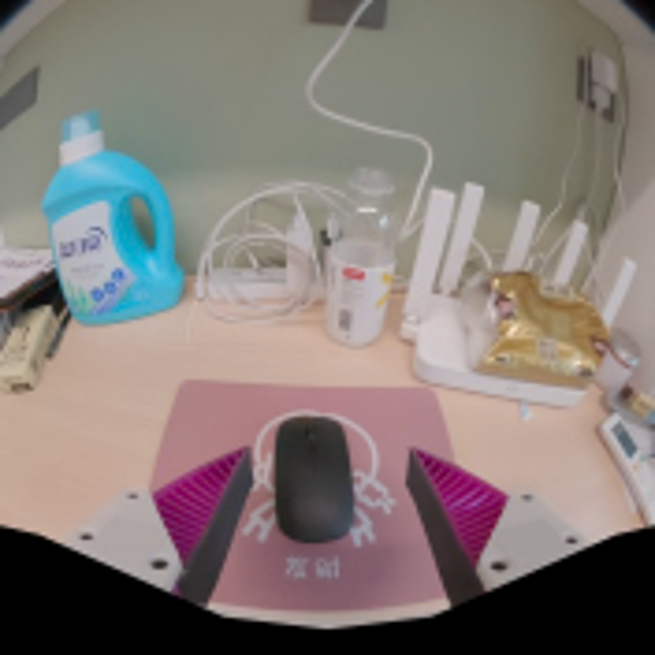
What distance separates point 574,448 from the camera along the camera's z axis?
25.8cm

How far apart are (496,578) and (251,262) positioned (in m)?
0.45

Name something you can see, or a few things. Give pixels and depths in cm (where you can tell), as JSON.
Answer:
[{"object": "white router", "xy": [441, 351], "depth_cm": 31.9}, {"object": "clear bottle", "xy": [362, 262]}, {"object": "light wooden desk", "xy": [98, 441], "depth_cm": 23.9}, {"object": "black mouse", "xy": [318, 478], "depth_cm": 21.2}, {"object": "blue detergent bottle", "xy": [91, 217], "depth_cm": 27.9}]

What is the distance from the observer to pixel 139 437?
25.2cm

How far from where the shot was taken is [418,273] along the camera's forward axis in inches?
12.33

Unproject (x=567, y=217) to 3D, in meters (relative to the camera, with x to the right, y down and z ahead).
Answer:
(0.372, -0.173, 0.379)

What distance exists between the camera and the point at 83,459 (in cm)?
22.0

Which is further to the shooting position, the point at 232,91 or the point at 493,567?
the point at 232,91

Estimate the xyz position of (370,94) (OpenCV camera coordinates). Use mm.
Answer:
(50, -274, 308)

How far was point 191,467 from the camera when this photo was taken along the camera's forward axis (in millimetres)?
238

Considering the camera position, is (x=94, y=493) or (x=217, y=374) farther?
(x=217, y=374)

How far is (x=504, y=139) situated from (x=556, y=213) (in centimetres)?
14.7

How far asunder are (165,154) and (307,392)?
13.98 inches

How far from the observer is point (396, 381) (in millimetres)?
329

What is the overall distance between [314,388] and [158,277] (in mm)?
242

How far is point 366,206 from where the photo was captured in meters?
0.28

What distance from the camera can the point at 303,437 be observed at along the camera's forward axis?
246 mm

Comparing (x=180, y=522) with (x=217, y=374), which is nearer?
(x=180, y=522)
